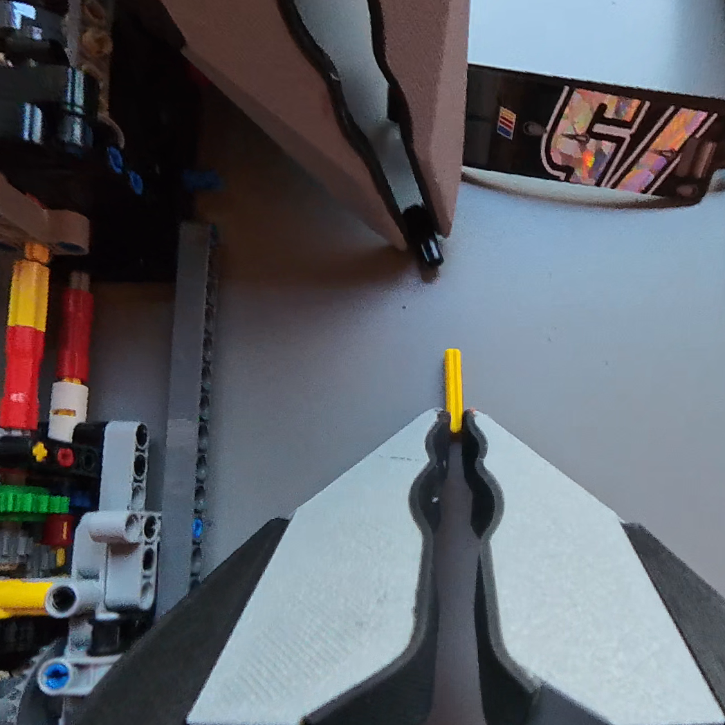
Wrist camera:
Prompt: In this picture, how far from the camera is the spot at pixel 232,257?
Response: The estimated depth of the spot at pixel 232,257 from the camera is 177 millimetres.

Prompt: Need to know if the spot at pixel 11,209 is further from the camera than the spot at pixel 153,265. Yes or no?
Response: no

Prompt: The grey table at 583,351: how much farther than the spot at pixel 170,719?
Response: The range offset of the grey table at 583,351 beyond the spot at pixel 170,719 is 89 millimetres.

